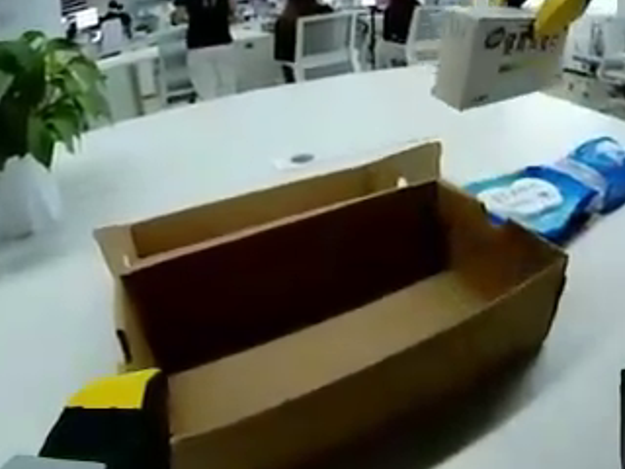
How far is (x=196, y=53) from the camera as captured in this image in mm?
2685

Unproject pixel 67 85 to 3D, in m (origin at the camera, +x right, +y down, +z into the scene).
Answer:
(-0.407, -0.219, 0.549)

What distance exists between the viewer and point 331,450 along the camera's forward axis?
0.22 m

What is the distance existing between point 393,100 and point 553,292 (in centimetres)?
75.9

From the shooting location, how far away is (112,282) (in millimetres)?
435

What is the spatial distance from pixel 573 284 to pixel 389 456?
0.24 metres

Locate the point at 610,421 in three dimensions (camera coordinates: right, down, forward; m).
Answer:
(0.198, 0.141, 0.213)

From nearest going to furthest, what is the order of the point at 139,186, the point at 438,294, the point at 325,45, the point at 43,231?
the point at 438,294
the point at 43,231
the point at 139,186
the point at 325,45

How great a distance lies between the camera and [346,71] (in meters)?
2.83

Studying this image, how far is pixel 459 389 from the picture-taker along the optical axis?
0.828 ft

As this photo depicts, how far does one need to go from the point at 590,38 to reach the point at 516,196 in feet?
15.53

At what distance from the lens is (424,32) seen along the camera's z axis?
9.662 ft

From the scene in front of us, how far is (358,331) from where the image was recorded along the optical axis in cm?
33.7

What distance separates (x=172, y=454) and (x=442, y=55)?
0.886ft

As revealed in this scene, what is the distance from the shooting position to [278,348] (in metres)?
0.33

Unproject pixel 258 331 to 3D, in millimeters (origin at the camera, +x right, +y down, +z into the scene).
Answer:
(-48, 82, 347)

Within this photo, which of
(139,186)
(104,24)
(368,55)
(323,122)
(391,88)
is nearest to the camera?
(139,186)

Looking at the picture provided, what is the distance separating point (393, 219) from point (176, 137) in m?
0.65

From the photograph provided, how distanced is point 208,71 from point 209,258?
2811mm

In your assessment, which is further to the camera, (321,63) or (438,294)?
(321,63)

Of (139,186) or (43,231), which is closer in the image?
(43,231)

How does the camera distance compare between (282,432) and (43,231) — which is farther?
(43,231)

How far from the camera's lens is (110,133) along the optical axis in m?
0.98
